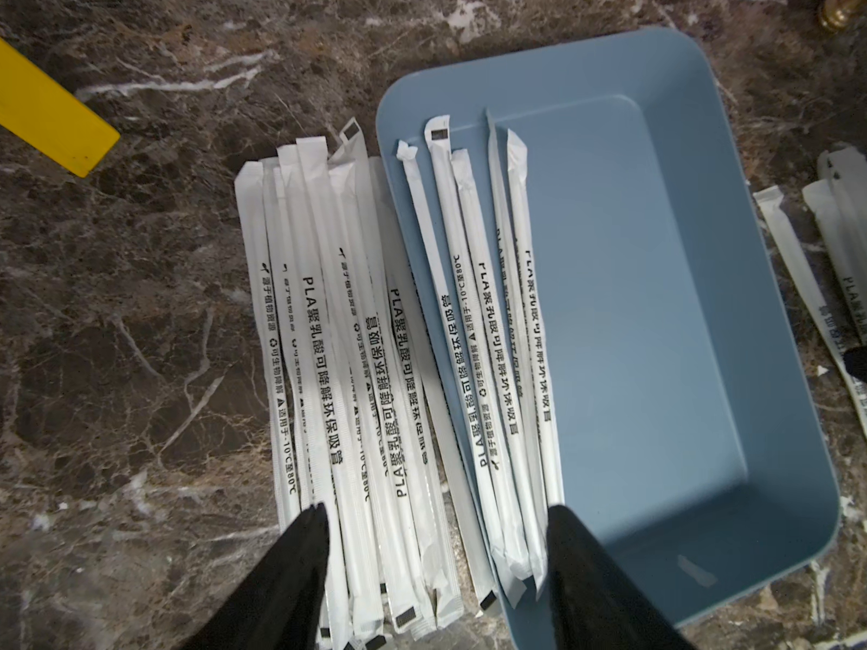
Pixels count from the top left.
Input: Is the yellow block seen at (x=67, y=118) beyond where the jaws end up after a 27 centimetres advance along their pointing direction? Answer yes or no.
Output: No
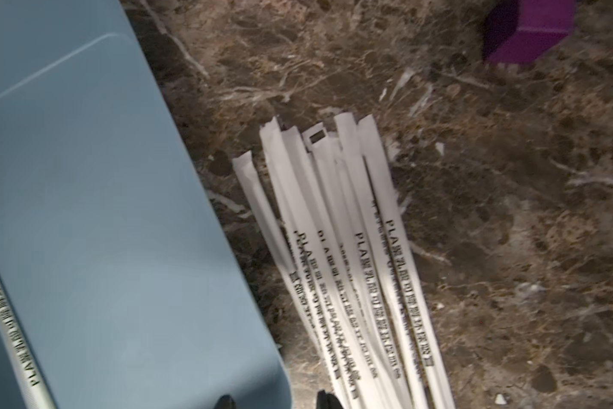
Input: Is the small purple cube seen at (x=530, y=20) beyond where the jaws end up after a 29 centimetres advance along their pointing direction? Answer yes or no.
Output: No
